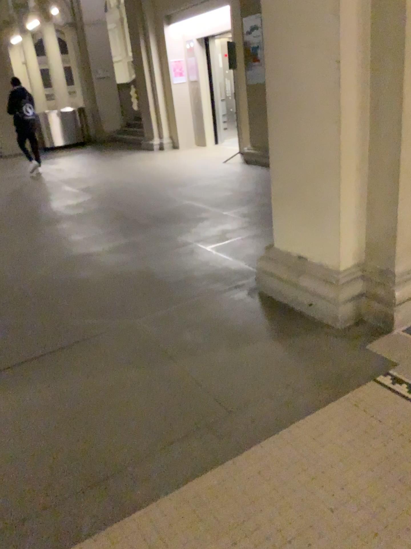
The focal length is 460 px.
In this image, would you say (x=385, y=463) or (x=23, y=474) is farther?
(x=23, y=474)

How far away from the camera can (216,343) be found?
2455mm

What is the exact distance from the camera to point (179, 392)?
210cm

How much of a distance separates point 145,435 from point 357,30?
6.47ft

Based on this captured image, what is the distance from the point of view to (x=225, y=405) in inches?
77.7

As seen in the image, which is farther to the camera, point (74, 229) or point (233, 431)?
point (74, 229)

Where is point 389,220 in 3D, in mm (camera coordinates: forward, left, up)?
(2318, -933, 240)

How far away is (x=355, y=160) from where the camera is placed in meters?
2.27

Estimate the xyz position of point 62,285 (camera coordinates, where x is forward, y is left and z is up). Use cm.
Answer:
(344, 106, -12)

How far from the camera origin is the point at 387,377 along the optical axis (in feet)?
6.53

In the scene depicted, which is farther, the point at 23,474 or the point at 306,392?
the point at 306,392

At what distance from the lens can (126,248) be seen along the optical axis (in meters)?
4.07

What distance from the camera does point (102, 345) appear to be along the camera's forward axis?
256 centimetres

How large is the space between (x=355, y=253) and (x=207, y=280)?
43.5 inches

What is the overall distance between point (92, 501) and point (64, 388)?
743 millimetres

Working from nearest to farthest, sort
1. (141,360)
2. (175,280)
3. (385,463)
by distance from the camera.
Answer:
1. (385,463)
2. (141,360)
3. (175,280)

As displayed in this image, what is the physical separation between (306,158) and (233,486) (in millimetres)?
1622

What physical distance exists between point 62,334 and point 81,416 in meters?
0.81

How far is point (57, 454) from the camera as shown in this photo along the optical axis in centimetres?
180

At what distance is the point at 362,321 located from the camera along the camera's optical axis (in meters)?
2.46

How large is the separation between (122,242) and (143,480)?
285cm

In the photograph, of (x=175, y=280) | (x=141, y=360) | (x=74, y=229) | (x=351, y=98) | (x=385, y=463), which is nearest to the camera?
(x=385, y=463)

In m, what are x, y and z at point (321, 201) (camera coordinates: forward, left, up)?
(2.40, -0.61, 0.35)
